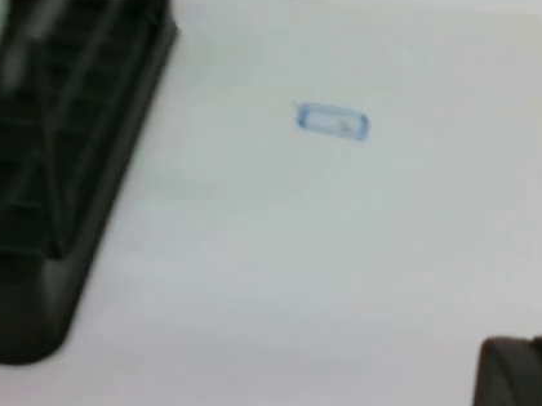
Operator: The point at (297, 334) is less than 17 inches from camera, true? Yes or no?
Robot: Yes
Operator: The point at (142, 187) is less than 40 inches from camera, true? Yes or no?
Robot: Yes
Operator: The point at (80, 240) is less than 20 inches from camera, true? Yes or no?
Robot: Yes
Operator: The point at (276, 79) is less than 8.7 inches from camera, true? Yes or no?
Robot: No
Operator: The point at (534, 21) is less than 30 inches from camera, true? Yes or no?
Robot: Yes
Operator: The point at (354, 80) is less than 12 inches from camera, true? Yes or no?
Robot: No
